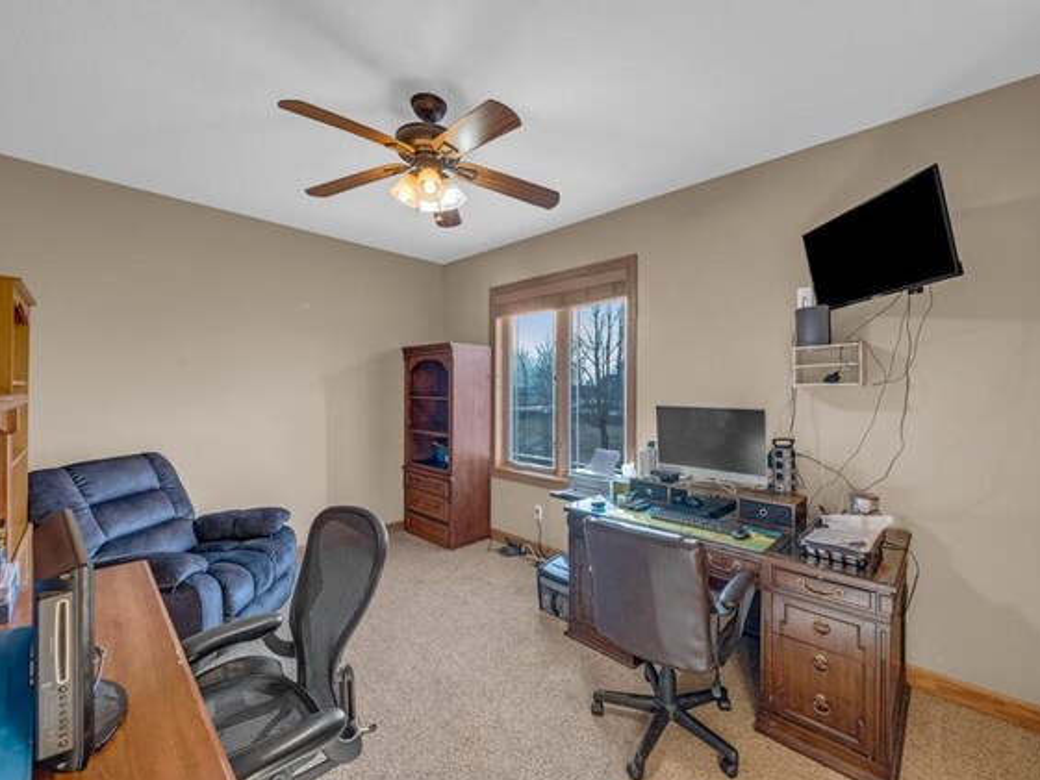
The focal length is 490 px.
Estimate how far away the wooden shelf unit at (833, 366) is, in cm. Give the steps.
Edge pixels: (791, 364), (865, 363)
Real span ~ 37.5 cm
Apparent span = sqrt((865 - 791)**2 + (364 - 363)**2) = 74 px
Depth = focal length * real span / apparent span = 490 * 37.5 / 74 = 248.3 cm
